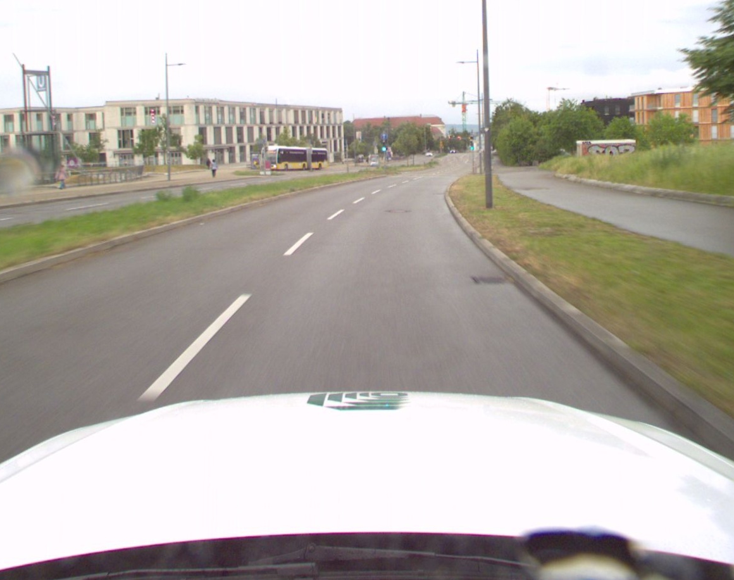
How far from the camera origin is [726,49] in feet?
45.6

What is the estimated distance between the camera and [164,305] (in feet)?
22.2

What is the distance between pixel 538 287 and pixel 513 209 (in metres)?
9.85

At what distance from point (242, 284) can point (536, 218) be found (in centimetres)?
822

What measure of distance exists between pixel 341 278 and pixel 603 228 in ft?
18.8

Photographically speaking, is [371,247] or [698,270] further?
[371,247]

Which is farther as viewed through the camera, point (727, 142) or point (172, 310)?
point (727, 142)

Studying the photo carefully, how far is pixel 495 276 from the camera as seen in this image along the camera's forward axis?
27.4 ft

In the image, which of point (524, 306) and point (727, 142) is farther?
point (727, 142)

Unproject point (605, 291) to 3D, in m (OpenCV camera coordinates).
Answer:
(2.49, -0.02, 6.65)

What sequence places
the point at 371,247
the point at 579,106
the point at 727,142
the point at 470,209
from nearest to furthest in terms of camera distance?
the point at 371,247
the point at 470,209
the point at 727,142
the point at 579,106

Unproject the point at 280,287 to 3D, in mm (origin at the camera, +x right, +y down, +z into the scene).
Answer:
(-1071, -61, 7623)

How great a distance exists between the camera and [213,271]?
8634mm

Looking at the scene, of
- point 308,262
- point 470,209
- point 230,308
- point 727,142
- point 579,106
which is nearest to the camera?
point 230,308

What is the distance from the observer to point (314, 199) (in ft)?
78.7

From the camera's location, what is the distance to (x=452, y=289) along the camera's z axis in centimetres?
757

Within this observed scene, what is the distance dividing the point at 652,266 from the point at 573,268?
0.98 meters

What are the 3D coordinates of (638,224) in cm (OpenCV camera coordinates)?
(533, -131, 1226)

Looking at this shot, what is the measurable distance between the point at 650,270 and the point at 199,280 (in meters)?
5.59

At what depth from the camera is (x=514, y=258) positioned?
8.94m

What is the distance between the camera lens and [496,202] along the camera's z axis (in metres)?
19.4

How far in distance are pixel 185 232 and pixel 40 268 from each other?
4639mm

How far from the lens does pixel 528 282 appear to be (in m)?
7.42
